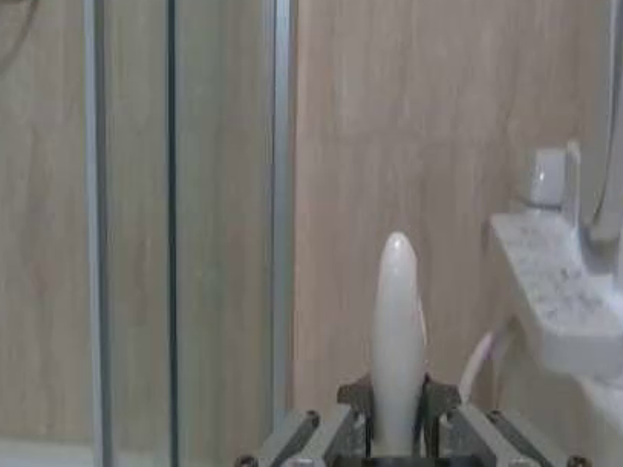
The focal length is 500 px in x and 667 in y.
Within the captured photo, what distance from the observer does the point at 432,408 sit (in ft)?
0.575

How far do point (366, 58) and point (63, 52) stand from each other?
53.1cm

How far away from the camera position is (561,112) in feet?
2.603

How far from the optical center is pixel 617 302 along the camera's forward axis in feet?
1.581

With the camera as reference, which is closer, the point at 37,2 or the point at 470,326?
the point at 470,326

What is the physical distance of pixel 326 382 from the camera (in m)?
0.879

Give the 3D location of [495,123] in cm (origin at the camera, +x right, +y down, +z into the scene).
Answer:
(31.5, -14.2, 82.6)

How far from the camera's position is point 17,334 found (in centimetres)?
96.6

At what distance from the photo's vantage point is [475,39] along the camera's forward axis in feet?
2.700

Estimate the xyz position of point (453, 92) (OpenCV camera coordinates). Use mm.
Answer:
(244, -181, 833)

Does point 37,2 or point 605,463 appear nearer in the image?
point 605,463

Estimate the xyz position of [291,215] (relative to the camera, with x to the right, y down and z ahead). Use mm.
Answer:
(-33, -24, 889)

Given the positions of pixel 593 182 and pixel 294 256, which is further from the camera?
pixel 294 256

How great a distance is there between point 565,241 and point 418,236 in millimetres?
333

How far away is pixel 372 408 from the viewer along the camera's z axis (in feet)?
0.602

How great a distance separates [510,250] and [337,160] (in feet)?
1.391

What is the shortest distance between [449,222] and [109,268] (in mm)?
574

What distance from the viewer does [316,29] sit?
0.872 metres

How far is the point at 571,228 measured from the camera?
1.783 ft

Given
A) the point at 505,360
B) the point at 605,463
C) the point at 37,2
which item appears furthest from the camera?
the point at 37,2

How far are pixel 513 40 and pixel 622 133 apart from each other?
39.6cm

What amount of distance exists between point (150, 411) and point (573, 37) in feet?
2.465

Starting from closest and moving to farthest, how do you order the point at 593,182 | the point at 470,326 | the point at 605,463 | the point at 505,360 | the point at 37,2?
the point at 605,463, the point at 593,182, the point at 505,360, the point at 470,326, the point at 37,2
